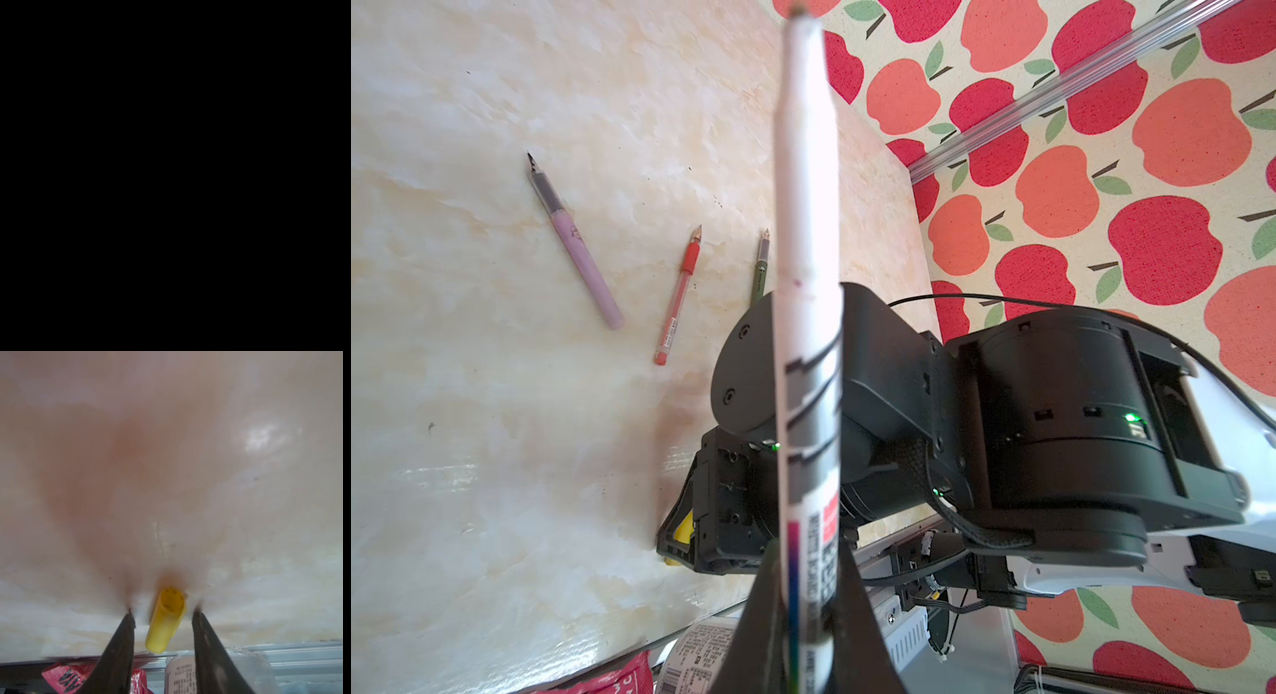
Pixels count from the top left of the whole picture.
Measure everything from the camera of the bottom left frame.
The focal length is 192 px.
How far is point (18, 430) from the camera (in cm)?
4.3
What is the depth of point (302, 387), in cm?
3.7
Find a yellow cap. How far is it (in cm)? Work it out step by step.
Location: (165, 624)
Endpoints: (151, 615), (180, 622)
Size in pixels = sqrt((180 - 151)^2 + (622 - 615)^2) = 30 px
Actual size ≈ 1.3 cm
Depth = focal length * actual size / size in pixels = 192 * 1.3 / 30 = 8.3 cm
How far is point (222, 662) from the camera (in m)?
0.064
